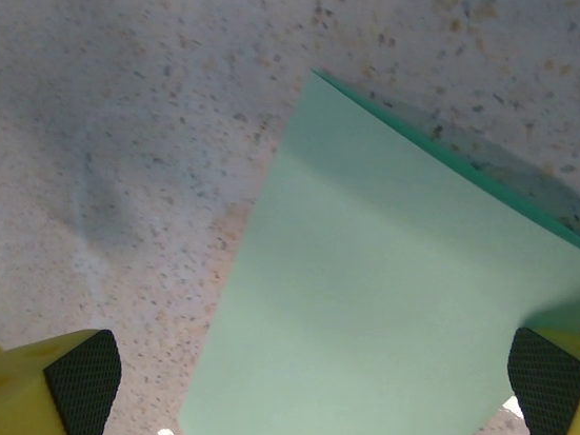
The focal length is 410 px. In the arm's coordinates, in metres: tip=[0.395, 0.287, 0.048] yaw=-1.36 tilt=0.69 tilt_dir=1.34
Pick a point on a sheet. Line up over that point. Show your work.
Sheet: pixel (391, 298)
Spot straight below the gripper: (386, 295)
Offset right in the image ≈ 0.002 m
Offset up in the image ≈ 0.000 m
Image right, in the arm's axes = (cos(yaw), sin(yaw)) = (cos(-1.36), sin(-1.36)) = (0.209, -0.978)
Image up, in the arm's axes = (-sin(yaw), cos(yaw)) = (0.978, 0.209)
Move = offset right · image right + offset up · image up = 0.002 · (0.209, -0.978) + 0.000 · (0.978, 0.209) = (0.000, -0.002) m
New position = tip + move = (0.395, 0.287) + (0.000, -0.002) = (0.395, 0.285) m
Distance to move = √(0.000² + (-0.002)²) = 0.002 m
Lined up before the move (within 0.02 m)? 0.002 < 0.02, so yes
